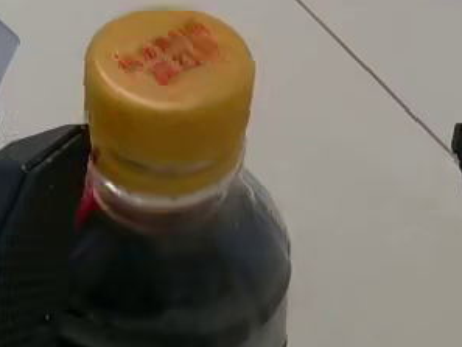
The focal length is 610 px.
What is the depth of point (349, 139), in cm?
31.9
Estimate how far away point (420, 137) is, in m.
0.324
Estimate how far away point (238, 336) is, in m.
0.127
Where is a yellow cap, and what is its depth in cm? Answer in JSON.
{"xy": [171, 73], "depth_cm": 9.9}
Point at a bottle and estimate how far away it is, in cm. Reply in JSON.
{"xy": [175, 327], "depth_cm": 11.9}
